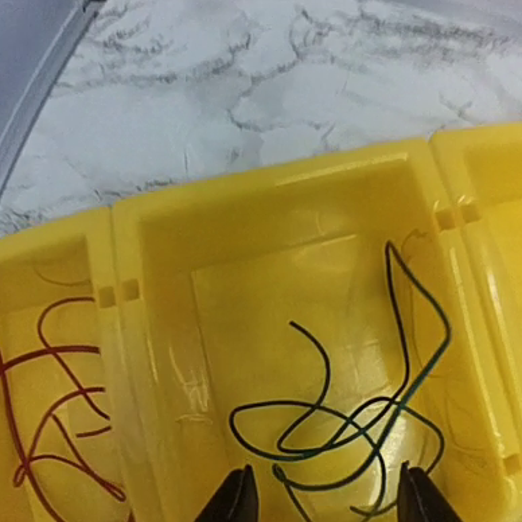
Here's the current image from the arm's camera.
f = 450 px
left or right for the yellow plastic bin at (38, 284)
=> Left
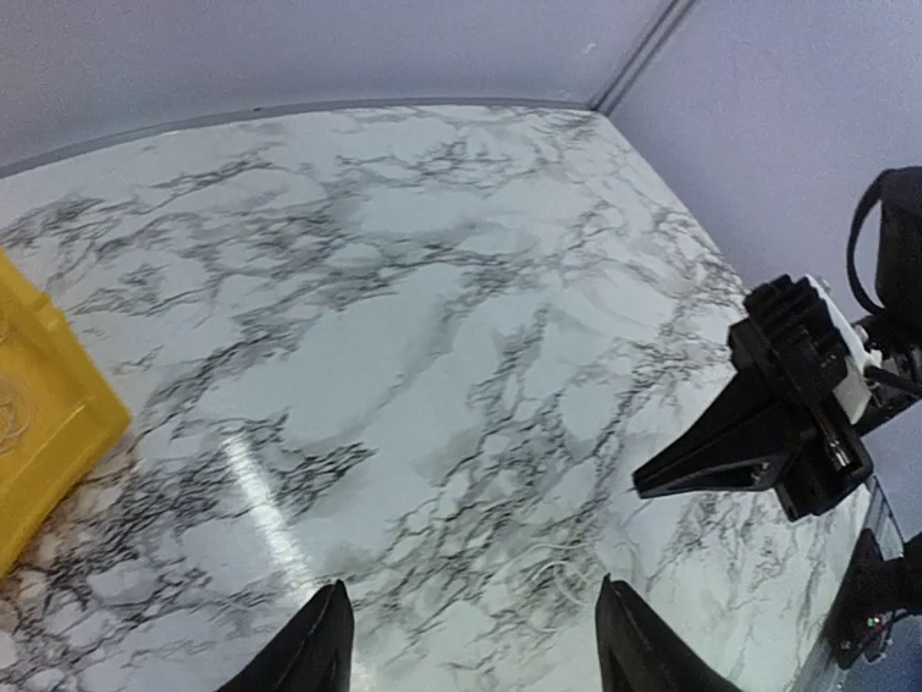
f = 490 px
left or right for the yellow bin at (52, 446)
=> Left
